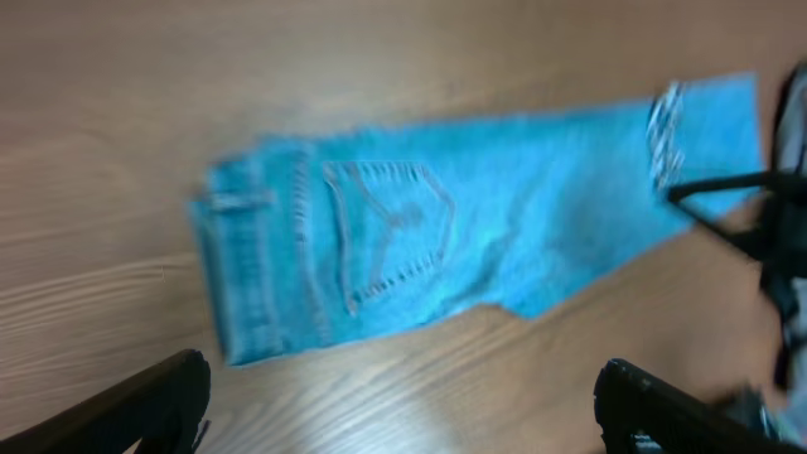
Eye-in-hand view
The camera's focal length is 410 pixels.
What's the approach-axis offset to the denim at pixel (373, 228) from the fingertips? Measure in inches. 12.4 inches.
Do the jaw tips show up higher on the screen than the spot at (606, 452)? Yes.
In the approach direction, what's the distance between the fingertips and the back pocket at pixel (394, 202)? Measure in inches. 13.3 inches.
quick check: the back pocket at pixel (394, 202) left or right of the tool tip Left.
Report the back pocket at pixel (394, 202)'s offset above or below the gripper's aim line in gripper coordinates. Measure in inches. 3.8 inches down.
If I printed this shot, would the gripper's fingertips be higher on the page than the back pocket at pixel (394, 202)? No.
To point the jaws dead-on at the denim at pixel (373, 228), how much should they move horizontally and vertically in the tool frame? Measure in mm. 33 millimetres left; 118 millimetres down.
